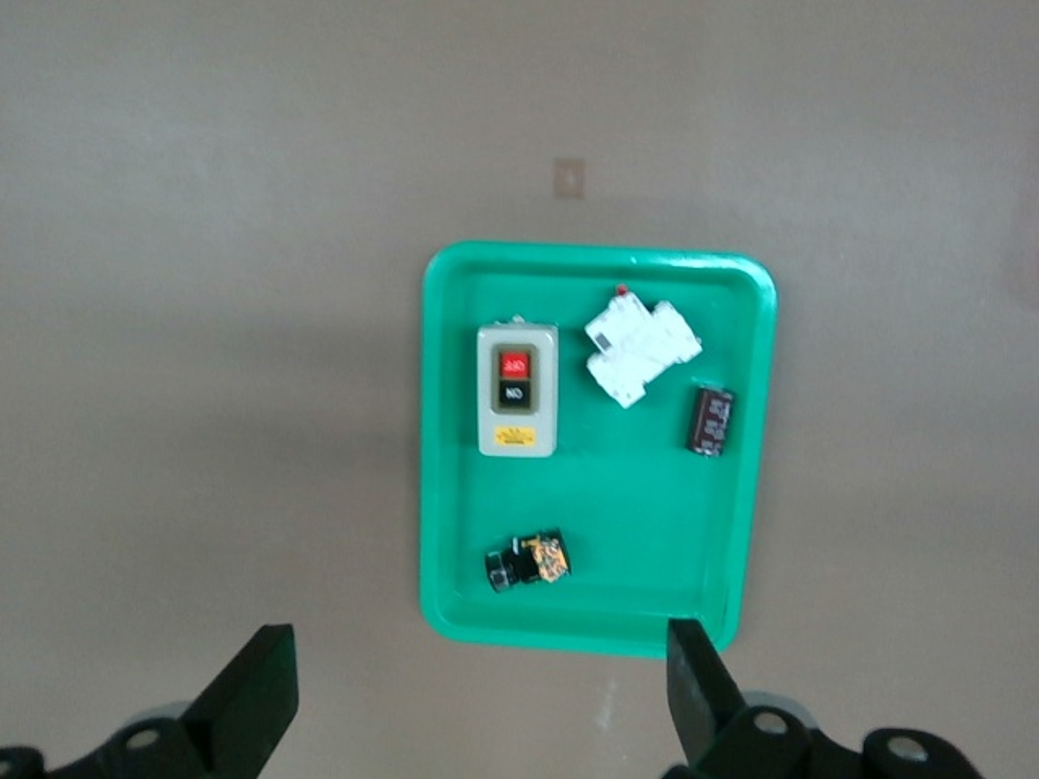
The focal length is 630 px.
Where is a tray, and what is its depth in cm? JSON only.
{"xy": [655, 515], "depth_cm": 51.6}
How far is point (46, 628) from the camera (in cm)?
59.2
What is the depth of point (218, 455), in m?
0.541
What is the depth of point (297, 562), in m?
0.555
